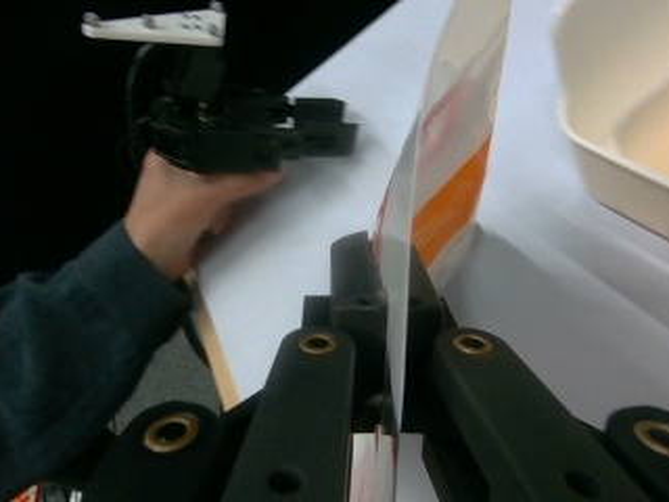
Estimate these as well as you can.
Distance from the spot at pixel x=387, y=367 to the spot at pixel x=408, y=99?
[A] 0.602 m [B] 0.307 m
B

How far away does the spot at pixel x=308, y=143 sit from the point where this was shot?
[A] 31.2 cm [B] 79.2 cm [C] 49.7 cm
A

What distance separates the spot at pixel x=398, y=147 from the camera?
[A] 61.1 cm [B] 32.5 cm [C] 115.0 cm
B

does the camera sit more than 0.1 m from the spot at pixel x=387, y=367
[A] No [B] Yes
A

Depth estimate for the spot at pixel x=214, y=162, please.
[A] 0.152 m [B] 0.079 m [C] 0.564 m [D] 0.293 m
D

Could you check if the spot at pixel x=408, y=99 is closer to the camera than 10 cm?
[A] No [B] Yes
A

